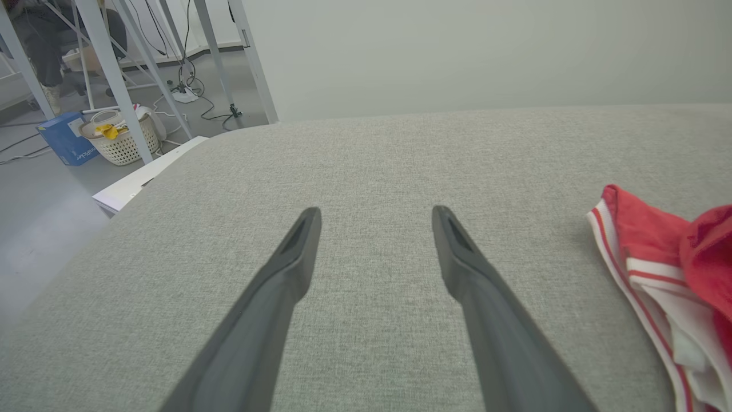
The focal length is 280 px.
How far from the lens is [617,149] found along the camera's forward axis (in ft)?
0.85

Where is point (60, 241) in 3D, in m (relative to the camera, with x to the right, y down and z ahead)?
(-1.010, 0.148, 0.871)

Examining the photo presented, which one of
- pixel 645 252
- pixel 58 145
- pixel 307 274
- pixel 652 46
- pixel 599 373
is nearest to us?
pixel 307 274

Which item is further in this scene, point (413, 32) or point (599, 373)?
point (413, 32)

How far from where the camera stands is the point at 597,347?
0.455ft

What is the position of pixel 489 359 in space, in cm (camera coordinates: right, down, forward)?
(2.8, 3.7, 6.2)

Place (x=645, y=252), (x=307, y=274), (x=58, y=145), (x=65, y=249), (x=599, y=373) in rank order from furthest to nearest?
(x=58, y=145) > (x=65, y=249) > (x=645, y=252) > (x=599, y=373) > (x=307, y=274)

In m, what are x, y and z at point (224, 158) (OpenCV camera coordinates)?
(-0.175, -0.048, 0.345)

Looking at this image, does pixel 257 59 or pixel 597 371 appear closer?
pixel 597 371

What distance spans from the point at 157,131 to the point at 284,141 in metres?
1.17

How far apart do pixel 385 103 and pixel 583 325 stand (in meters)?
0.51

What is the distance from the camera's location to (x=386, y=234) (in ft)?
0.69

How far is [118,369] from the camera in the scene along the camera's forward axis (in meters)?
0.16

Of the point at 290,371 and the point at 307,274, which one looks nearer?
the point at 307,274

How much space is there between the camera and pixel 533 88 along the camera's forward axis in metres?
0.51

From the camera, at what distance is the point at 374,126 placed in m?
0.36

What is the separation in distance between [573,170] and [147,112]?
4.750ft

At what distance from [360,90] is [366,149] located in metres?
0.31

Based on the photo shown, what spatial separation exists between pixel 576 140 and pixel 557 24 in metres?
0.30

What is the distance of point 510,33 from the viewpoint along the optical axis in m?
0.46

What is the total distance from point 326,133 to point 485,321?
32.7 centimetres

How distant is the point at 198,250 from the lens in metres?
0.23

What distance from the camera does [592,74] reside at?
0.49 meters
